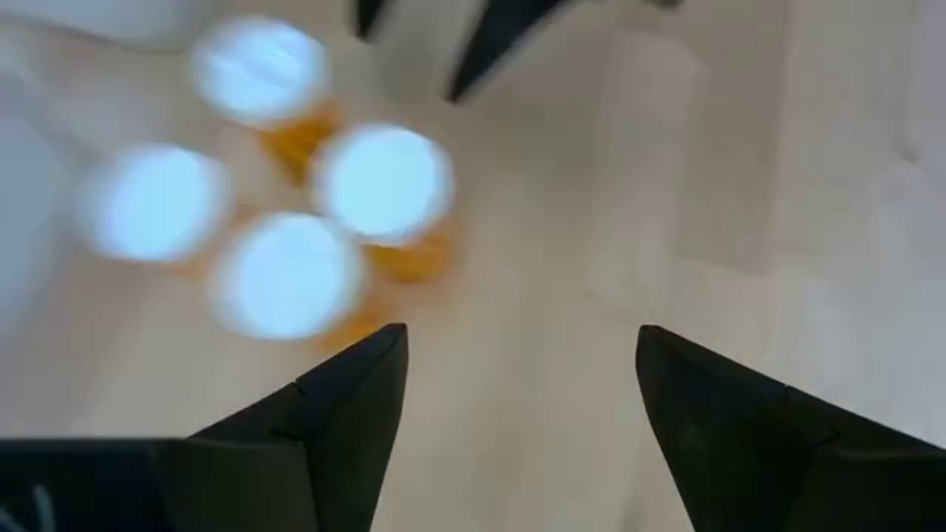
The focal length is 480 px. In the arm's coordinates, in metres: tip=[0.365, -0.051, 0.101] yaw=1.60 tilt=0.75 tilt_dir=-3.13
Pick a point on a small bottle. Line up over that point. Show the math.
Small bottle: at (382, 172)
Going straight down, the gripper lands at: (499, 410)
Error right in the image ≈ -0.044 m
Error up in the image ≈ 0.077 m
Image right, in the arm's axes = (cos(yaw), sin(yaw)) = (cos(1.60), sin(1.60)) = (-0.029, 1.000)
Image up, in the arm's axes = (-sin(yaw), cos(yaw)) = (-1.000, -0.029)
Move = error right × image right + error up × image up = -0.044 × (-0.029, 1.000) + 0.077 × (-1.000, -0.029) = (-0.076, -0.046) m
Goal = tip + move = (0.365, -0.051) + (-0.076, -0.046) = (0.289, -0.097) m
Length of the move = √((-0.076)² + (-0.046)²) = 0.089 m
Lined up already (within 0.02 m)? 0.089 ≥ 0.02, so no
